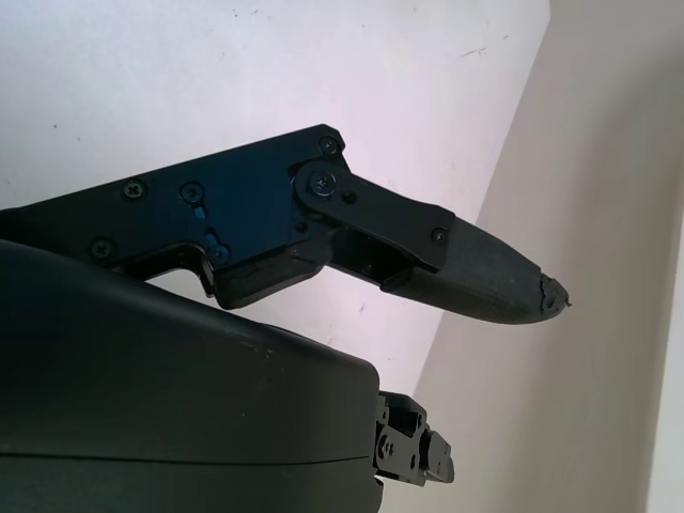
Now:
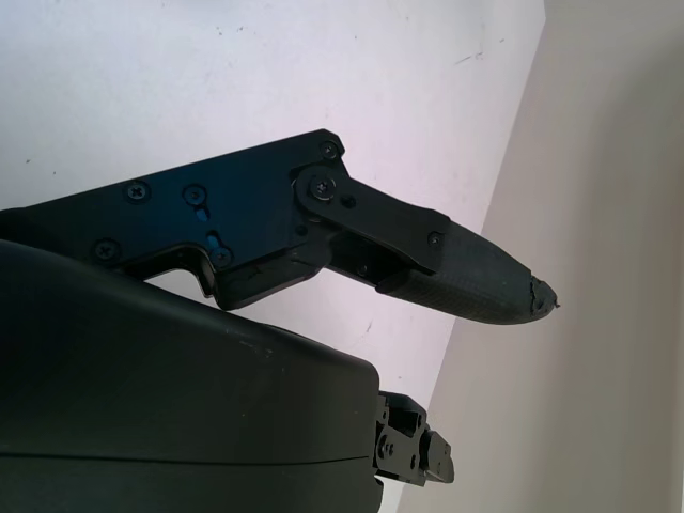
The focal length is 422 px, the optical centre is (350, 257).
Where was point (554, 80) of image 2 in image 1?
[556, 78]
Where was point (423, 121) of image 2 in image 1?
[422, 115]
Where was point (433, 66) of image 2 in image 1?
[434, 60]
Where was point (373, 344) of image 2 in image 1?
[363, 332]
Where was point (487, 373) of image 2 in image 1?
[475, 364]
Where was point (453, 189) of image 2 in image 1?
[449, 183]
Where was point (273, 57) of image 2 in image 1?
[275, 47]
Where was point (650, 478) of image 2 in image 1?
[624, 470]
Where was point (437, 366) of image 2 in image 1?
[426, 355]
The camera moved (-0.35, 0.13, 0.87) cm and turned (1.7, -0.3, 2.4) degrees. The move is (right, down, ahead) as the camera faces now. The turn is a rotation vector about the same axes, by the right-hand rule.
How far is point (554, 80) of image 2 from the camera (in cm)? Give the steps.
Match in image 1: (556, 78)
Lens distortion: small
Corrected for the turn = (556, 78) rotated by (-1.7, 0.3, -2.4) degrees = (549, 84)
Disparity in x = 549 − 554 = -5 px, too small to triangulate
Depth by eye ≈ 65.6 cm
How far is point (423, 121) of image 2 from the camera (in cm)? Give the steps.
Match in image 1: (422, 115)
Lens distortion: small
Corrected for the turn = (422, 115) rotated by (-1.7, 0.3, -2.4) degrees = (418, 126)
Disparity in x = 418 − 423 = -5 px, too small to triangulate
Depth by eye ≈ 41.0 cm
